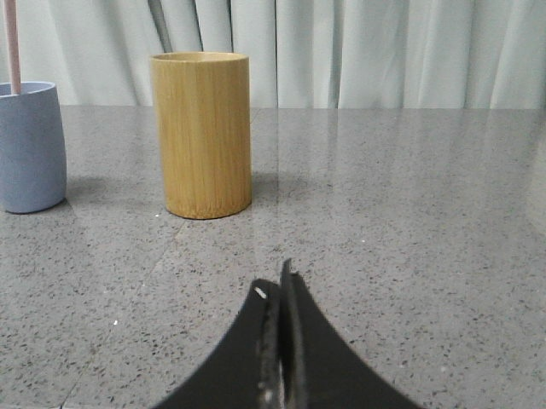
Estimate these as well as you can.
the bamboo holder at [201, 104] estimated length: 15.0 cm
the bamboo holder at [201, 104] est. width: 7.4 cm
